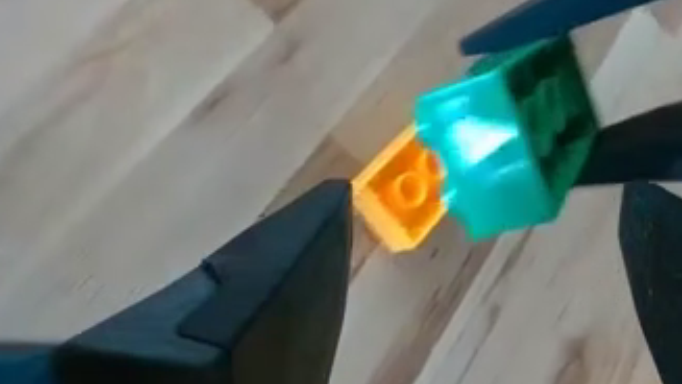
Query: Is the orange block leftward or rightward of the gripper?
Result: Hmm, left.
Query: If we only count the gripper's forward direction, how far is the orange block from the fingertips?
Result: That'd be 0.135 m.
